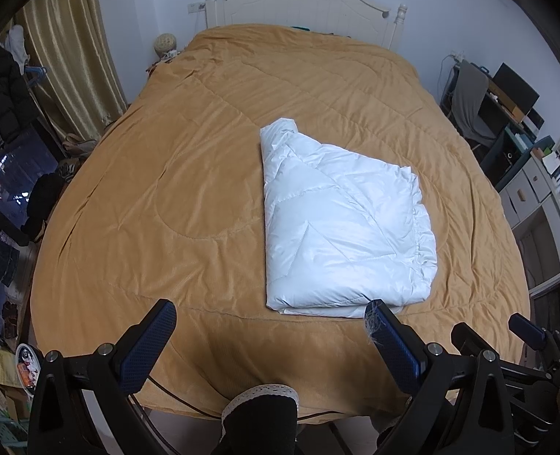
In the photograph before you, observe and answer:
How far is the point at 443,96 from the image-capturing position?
57.62 inches

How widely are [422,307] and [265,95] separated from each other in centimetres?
75.8

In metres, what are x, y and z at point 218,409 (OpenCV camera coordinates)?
(-0.098, 0.294, 0.266)

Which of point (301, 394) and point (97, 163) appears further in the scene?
point (97, 163)

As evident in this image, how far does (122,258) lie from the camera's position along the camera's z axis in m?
0.38

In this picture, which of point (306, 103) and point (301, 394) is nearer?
point (301, 394)

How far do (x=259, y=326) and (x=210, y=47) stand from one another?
4.188 ft

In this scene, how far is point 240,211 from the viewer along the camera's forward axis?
0.45m

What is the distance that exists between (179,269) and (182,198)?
0.522ft

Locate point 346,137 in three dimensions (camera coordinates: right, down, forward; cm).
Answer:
(18.9, -25.6, 58.3)

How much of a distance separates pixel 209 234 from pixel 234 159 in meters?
0.20

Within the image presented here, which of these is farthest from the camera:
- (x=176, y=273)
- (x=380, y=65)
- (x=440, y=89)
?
(x=440, y=89)

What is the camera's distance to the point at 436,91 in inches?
57.17

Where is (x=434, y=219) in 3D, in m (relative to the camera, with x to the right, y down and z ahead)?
(0.386, -0.025, 0.468)

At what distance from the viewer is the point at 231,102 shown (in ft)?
2.10

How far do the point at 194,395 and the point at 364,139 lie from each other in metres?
0.73

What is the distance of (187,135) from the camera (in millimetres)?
550

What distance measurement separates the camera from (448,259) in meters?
0.42

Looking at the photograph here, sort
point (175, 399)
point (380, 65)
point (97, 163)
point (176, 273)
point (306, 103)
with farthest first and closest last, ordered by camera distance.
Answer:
point (380, 65) → point (306, 103) → point (97, 163) → point (176, 273) → point (175, 399)

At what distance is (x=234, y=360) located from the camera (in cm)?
31.3

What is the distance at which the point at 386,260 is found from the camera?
32.5 centimetres

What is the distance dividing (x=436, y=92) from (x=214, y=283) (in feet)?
7.85
